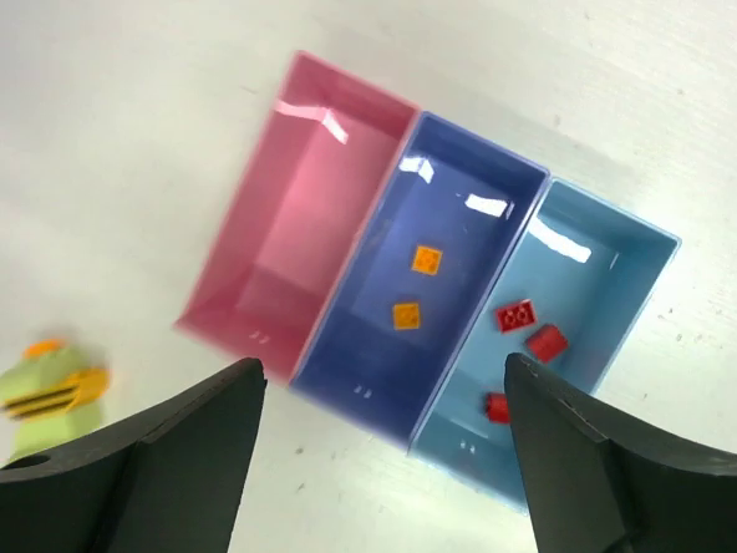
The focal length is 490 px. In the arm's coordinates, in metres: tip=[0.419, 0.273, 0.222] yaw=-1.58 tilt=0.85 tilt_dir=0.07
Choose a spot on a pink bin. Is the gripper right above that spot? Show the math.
Pink bin: pixel (330, 146)
Going straight down, the gripper lands at: (417, 323)
Error right in the picture ~ -0.057 m
Error up in the picture ~ 0.117 m
Picture right, in the arm's axes = (cos(yaw), sin(yaw)) = (cos(-1.58), sin(-1.58)) = (-0.009, -1.000)
Picture up, in the arm's axes = (-sin(yaw), cos(yaw)) = (1.000, -0.009)
Move = error right * picture right + error up * picture up = -0.057 * (-0.009, -1.000) + 0.117 * (1.000, -0.009) = (0.118, 0.056) m
New position = tip + move = (0.419, 0.273) + (0.118, 0.056) = (0.537, 0.329) m
Distance to move = sqrt(0.118**2 + 0.056**2) = 0.131 m
Lined up (within 0.02 m)? 0.131 >= 0.02, so no
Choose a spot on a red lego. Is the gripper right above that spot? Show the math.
Red lego: pixel (518, 314)
Going straight down, the gripper lands at: (417, 323)
Error right in the picture ~ 0.065 m
Error up in the picture ~ 0.006 m
Picture right, in the arm's axes = (cos(yaw), sin(yaw)) = (cos(-1.58), sin(-1.58)) = (-0.009, -1.000)
Picture up, in the arm's axes = (-sin(yaw), cos(yaw)) = (1.000, -0.009)
Move = error right * picture right + error up * picture up = 0.065 * (-0.009, -1.000) + 0.006 * (1.000, -0.009) = (0.005, -0.065) m
New position = tip + move = (0.419, 0.273) + (0.005, -0.065) = (0.424, 0.208) m
Distance to move = sqrt(0.005**2 + (-0.065)**2) = 0.065 m
Lined up (within 0.02 m)? 0.065 >= 0.02, so no
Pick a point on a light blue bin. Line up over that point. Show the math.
Light blue bin: pixel (588, 262)
Going straight down, the gripper lands at: (417, 323)
Error right in the picture ~ 0.111 m
Error up in the picture ~ 0.039 m
Picture right, in the arm's axes = (cos(yaw), sin(yaw)) = (cos(-1.58), sin(-1.58)) = (-0.009, -1.000)
Picture up, in the arm's axes = (-sin(yaw), cos(yaw)) = (1.000, -0.009)
Move = error right * picture right + error up * picture up = 0.111 * (-0.009, -1.000) + 0.039 * (1.000, -0.009) = (0.038, -0.111) m
New position = tip + move = (0.419, 0.273) + (0.038, -0.111) = (0.457, 0.162) m
Distance to move = sqrt(0.038**2 + (-0.111)**2) = 0.117 m
Lined up before the move (within 0.02 m)? 0.117 >= 0.02, so no
